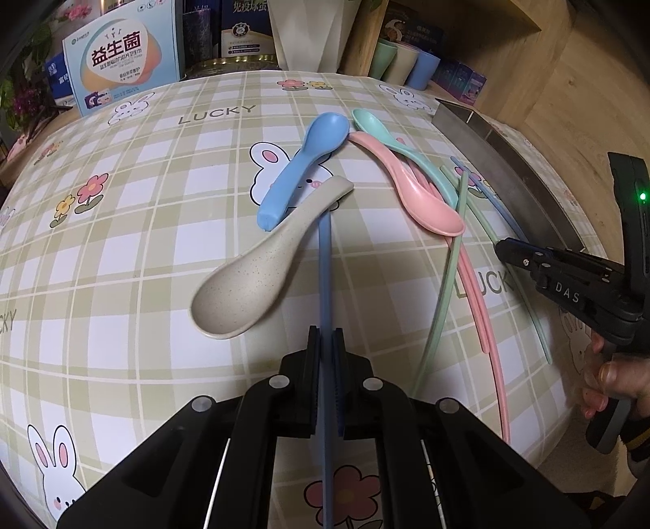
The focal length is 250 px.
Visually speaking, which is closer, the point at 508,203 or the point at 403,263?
the point at 403,263

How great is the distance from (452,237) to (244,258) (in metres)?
0.153

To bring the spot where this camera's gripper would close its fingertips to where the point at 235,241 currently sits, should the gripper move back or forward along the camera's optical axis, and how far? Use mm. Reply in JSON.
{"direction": "forward", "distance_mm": 20}

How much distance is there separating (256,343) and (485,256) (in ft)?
0.625

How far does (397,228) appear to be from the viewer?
0.585ft

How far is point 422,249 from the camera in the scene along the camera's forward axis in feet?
0.565

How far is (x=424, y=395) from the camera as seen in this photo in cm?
12.2

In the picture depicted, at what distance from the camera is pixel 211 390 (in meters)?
0.107

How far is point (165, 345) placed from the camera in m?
0.113

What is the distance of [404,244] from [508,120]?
0.683m

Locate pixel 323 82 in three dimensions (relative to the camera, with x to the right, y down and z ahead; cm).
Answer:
(-0.1, -29.6, 31.5)

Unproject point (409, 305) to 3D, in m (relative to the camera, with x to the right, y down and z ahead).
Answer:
(0.054, 0.022, 0.148)

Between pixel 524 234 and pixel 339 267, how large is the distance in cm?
23.1

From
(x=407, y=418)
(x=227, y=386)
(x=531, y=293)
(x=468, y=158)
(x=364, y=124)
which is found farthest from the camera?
(x=468, y=158)

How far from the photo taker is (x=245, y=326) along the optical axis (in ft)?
0.382

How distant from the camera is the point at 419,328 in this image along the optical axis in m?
0.142

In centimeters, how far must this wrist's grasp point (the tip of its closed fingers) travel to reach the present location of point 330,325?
0.7

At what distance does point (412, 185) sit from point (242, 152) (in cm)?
14.8

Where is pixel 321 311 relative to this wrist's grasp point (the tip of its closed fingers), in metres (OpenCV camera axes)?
(-0.001, -0.012, 0.005)

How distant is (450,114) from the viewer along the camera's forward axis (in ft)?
0.850

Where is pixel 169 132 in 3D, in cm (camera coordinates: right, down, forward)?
(-16.8, -14.9, 20.3)

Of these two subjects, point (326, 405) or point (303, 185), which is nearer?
point (326, 405)

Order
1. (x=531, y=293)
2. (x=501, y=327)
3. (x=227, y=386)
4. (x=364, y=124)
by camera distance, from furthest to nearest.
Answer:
1. (x=364, y=124)
2. (x=531, y=293)
3. (x=501, y=327)
4. (x=227, y=386)

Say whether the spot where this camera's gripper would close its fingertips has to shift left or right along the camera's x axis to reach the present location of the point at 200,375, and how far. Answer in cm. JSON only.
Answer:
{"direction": "left", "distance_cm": 6.3}

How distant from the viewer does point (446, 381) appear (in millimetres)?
127

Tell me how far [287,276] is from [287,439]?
91 millimetres

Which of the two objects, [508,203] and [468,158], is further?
[468,158]
